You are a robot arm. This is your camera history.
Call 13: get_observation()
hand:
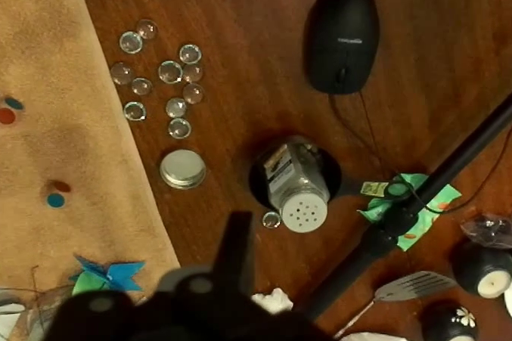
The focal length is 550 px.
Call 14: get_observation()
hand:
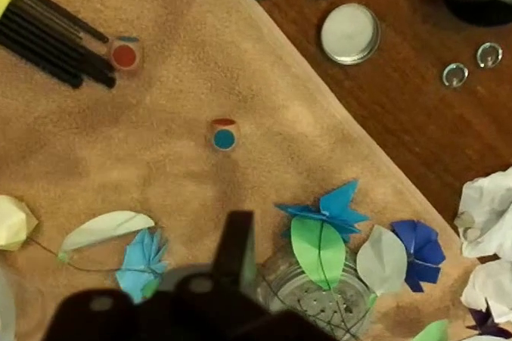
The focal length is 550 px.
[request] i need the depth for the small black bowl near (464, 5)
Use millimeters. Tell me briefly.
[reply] It's roughly 383 mm from the lens.
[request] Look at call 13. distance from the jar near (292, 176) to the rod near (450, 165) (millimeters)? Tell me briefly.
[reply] ~174 mm
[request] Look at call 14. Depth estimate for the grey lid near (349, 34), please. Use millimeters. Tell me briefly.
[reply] Around 412 mm.
